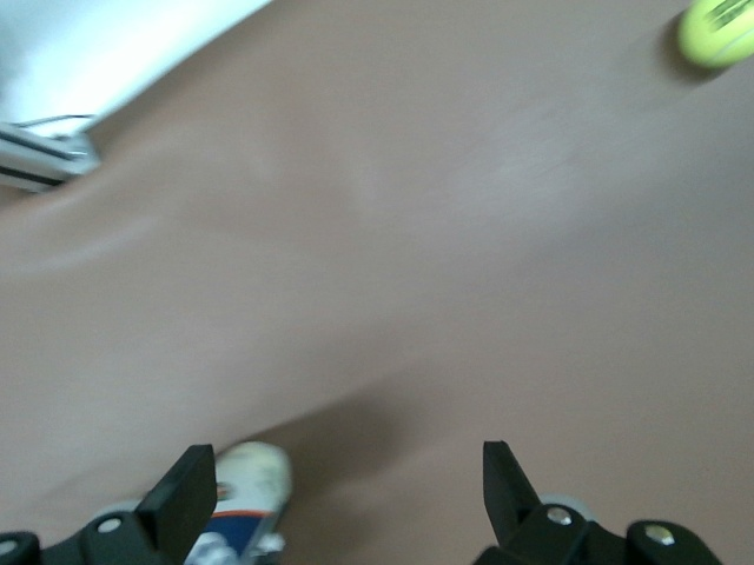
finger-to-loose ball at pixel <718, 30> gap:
444 millimetres.
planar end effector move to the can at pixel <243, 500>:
Left by 91 millimetres / down by 124 millimetres.
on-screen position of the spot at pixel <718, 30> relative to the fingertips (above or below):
Above.
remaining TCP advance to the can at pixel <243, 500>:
166 millimetres.
